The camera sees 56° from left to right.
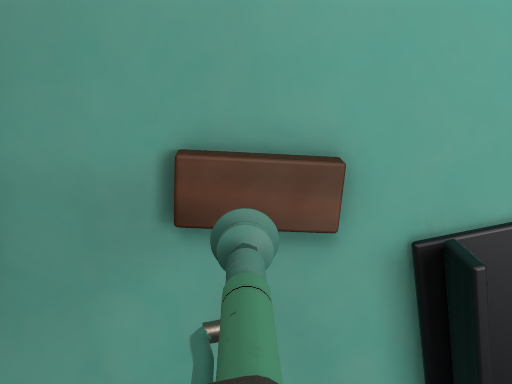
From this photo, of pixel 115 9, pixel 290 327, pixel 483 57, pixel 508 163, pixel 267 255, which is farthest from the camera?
pixel 290 327

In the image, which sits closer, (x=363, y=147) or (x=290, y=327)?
(x=363, y=147)

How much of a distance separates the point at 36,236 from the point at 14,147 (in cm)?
6.2

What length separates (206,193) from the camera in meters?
0.309

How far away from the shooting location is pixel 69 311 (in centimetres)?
34.8

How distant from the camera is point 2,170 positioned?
31.5cm

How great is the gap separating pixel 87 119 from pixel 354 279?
0.216 metres

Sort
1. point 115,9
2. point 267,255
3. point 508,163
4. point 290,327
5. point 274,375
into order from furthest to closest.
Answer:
point 290,327 → point 508,163 → point 115,9 → point 267,255 → point 274,375

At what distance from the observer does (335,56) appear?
30.6cm

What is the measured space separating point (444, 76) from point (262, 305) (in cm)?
22.8

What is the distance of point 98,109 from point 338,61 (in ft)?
0.511

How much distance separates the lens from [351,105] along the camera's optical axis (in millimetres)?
315

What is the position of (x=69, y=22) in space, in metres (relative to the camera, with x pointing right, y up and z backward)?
(-0.112, 0.102, -0.291)

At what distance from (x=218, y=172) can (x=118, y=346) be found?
0.522 ft

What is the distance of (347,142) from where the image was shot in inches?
12.71

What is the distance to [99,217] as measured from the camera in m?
0.328

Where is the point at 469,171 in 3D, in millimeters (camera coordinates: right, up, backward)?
(148, 14, -334)

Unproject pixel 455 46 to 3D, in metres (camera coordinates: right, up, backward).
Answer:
(0.128, 0.093, -0.308)

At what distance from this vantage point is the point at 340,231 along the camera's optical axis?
1.121 feet

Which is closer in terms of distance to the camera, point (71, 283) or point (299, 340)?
point (71, 283)

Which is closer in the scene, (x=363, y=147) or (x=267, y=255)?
(x=267, y=255)

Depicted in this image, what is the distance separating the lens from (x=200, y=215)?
0.313 m

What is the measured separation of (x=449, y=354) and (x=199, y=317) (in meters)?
0.193
